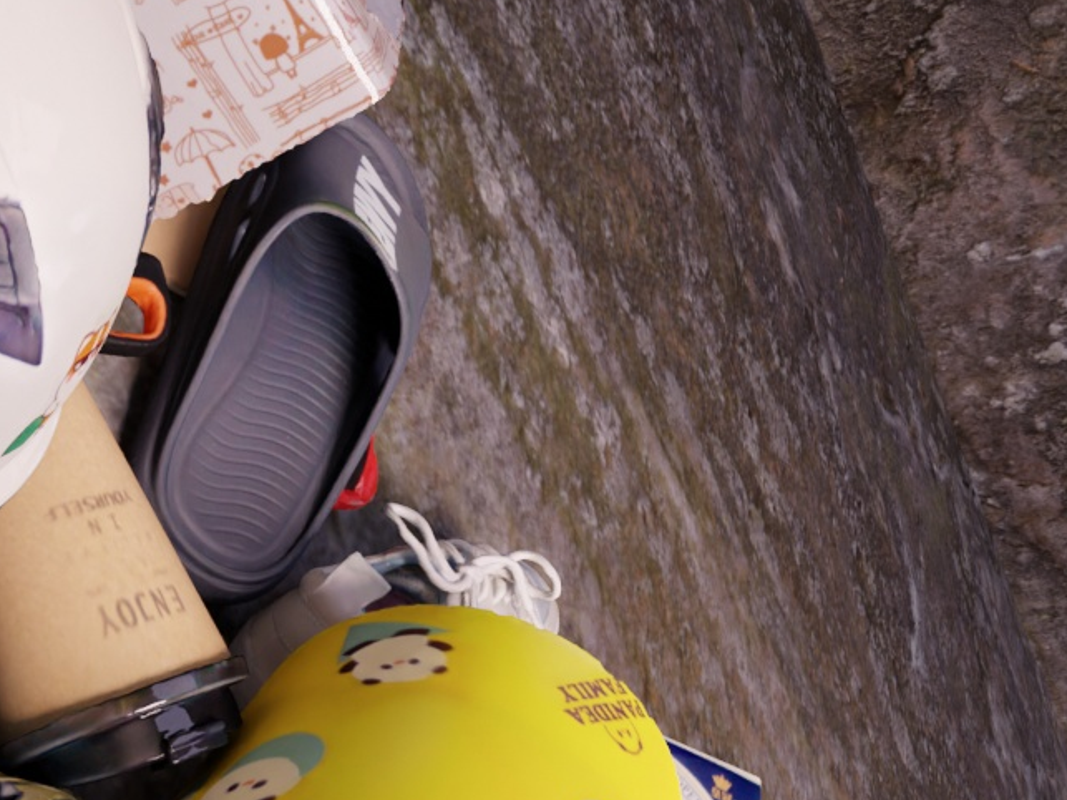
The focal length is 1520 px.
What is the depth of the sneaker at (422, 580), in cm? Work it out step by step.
Edge pixels: (233, 649), (558, 572)
True size parallel to the image plane: about 15.7 cm
Apparent size = sqrt((558 - 233)^2 + (649 - 572)^2) = 334 px
Depth = focal length * true size / apparent size = 1520 * 15.7 / 334 = 71.4 cm
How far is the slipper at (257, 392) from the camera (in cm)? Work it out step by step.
Edge pixels: (381, 129), (186, 569)
True size parallel to the image plane: about 21.1 cm
Apparent size = sqrt((381 - 186)^2 + (569 - 129)^2) = 481 px
Depth = focal length * true size / apparent size = 1520 * 21.1 / 481 = 66.7 cm
